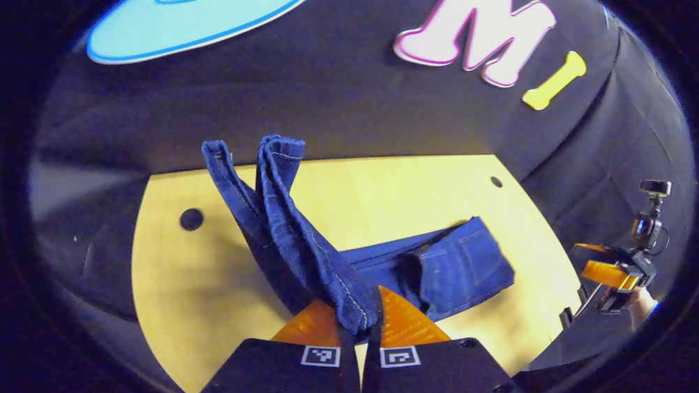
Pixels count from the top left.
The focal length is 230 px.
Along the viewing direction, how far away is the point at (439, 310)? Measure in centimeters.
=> 32.7
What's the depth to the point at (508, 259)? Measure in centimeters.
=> 43.6
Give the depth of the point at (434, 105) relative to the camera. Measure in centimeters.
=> 35.0
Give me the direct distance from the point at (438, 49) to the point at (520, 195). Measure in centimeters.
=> 65.8
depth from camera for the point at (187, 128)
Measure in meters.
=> 0.262
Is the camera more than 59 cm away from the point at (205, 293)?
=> no
